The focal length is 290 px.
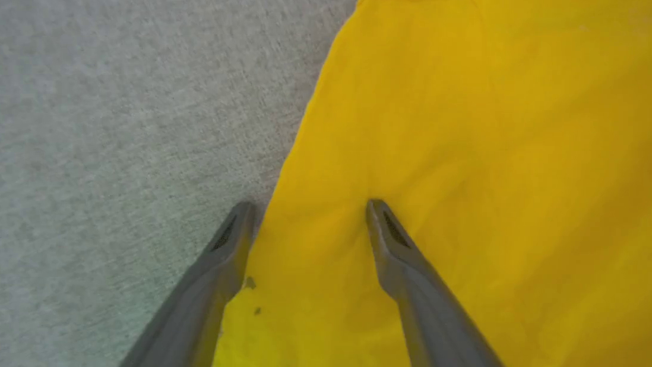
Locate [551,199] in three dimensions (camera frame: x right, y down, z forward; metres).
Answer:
(0.086, 0.006, 0.111)

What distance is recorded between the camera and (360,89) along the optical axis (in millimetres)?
98

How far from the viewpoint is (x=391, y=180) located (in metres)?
0.101

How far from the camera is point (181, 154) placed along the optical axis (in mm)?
93

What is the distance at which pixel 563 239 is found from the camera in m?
0.113

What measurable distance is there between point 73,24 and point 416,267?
0.130 m

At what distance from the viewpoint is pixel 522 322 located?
0.110 m

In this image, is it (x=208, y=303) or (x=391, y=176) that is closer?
(x=208, y=303)

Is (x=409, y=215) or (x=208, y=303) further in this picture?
(x=409, y=215)

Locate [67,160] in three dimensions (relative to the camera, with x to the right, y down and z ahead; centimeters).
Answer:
(-8.2, -0.7, 8.9)

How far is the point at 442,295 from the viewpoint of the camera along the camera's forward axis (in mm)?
66

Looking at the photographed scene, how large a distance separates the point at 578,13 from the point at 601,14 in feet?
0.037

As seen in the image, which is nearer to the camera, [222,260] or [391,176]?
[222,260]

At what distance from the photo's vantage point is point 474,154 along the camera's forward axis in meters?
0.106

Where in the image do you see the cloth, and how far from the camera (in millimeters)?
(509, 139), 108 millimeters

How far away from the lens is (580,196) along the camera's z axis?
113mm

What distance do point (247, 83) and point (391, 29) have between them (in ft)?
0.175

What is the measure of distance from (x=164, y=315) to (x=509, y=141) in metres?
0.120
